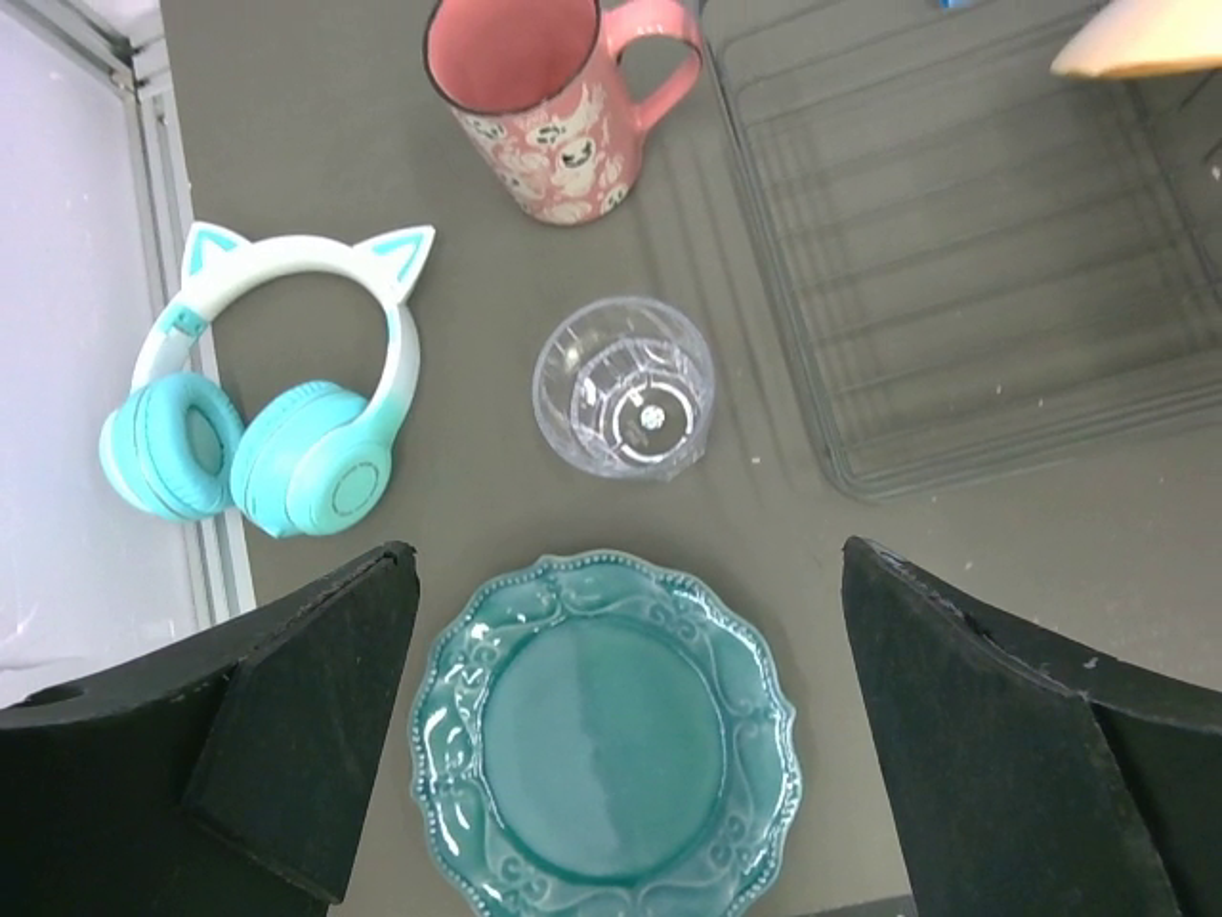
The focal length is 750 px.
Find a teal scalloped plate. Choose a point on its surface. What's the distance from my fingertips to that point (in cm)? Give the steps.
Where the fingertips would meet: at (625, 556), depth ≈ 14.9 cm
Teal scalloped plate: at (604, 759), depth ≈ 39.1 cm
Forward = object depth − fingertip depth = 39.1 − 14.9 = 24.2 cm
Right of the fingertips ≈ -1.0 cm
Down from the fingertips ≈ 13.8 cm
Total distance = √(forward² + right² + down²) = √(24.2² + (-1.0)² + 13.8²) = 27.9 cm
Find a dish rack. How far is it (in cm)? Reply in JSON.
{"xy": [986, 234], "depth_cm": 40.0}
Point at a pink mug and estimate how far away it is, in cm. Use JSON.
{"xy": [527, 77], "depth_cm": 39.6}
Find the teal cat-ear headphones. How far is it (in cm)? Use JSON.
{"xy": [308, 469], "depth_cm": 38.7}
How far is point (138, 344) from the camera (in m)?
0.54
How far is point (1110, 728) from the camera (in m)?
0.07
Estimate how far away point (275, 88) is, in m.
0.52
